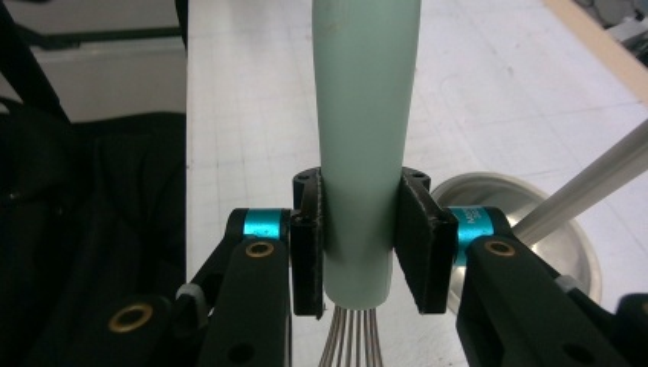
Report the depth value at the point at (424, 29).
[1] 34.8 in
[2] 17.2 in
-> [2] 17.2 in
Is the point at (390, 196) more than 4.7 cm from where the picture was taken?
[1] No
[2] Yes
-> [2] Yes
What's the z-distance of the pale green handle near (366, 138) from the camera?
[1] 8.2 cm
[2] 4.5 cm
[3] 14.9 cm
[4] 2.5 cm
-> [1] 8.2 cm
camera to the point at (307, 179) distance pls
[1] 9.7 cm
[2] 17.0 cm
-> [1] 9.7 cm
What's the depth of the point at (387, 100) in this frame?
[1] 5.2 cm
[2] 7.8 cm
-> [2] 7.8 cm
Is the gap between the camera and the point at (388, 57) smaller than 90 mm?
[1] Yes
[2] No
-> [1] Yes
